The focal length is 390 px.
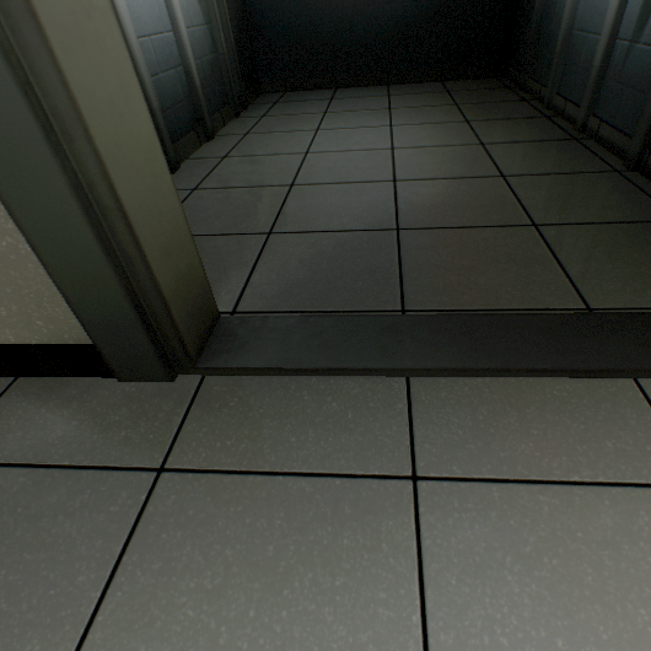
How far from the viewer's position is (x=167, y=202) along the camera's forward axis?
33.9 inches

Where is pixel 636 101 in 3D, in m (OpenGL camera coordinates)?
(1.42, 1.02, -1.70)

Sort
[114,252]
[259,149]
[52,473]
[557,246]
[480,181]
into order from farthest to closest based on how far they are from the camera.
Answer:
[259,149], [480,181], [557,246], [52,473], [114,252]

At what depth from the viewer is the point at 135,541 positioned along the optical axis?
0.71m

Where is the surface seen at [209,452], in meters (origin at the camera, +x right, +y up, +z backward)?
(-0.24, -0.26, -0.83)

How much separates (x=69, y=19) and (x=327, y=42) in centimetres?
370

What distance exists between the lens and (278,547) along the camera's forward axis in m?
0.67

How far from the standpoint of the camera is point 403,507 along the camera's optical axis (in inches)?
27.3

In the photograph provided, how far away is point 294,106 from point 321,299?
2803mm

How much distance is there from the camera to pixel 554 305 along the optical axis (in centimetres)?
106

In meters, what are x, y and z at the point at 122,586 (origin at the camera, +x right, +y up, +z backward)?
(-0.32, -0.42, -0.66)

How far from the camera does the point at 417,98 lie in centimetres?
317

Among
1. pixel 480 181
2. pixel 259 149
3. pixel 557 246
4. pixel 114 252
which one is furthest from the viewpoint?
pixel 259 149

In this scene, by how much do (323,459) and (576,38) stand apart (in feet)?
9.44

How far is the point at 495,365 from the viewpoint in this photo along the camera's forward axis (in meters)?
0.88

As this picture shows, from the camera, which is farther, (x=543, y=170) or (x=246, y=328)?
(x=543, y=170)

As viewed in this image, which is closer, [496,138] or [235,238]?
[235,238]

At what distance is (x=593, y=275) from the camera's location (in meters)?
1.14

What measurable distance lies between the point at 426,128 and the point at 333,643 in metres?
2.67

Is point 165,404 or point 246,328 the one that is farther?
point 246,328

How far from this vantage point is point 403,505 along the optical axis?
698mm

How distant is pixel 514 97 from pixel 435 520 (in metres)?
3.33

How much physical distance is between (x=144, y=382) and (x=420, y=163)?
169cm
